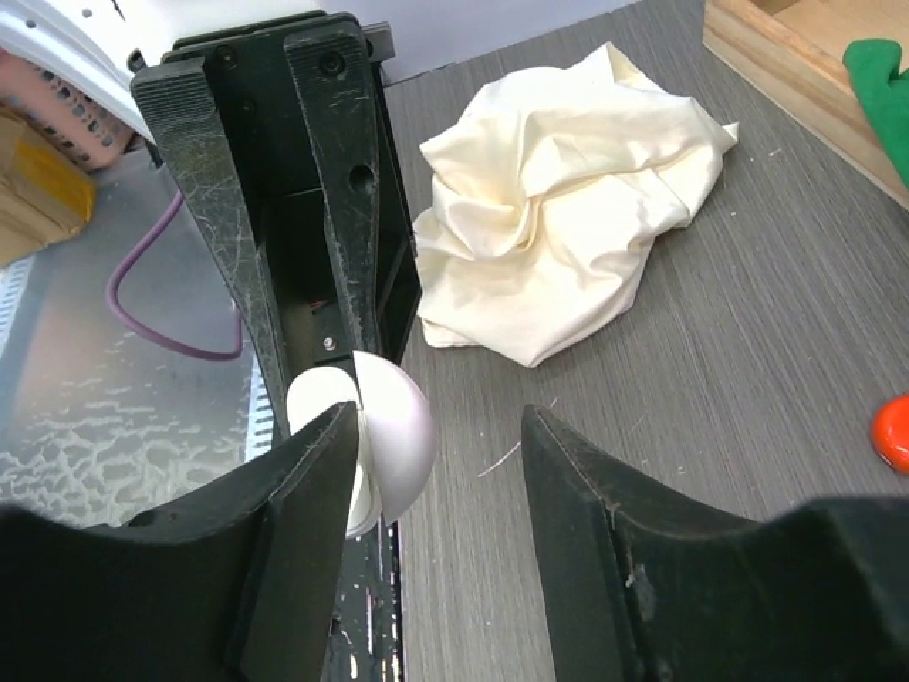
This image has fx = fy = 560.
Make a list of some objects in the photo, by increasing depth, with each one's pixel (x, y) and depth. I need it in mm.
1. red round object: [889, 432]; 316 mm
2. cream cloth: [553, 191]; 406 mm
3. wooden box: [791, 51]; 418 mm
4. brown cardboard package: [46, 199]; 644 mm

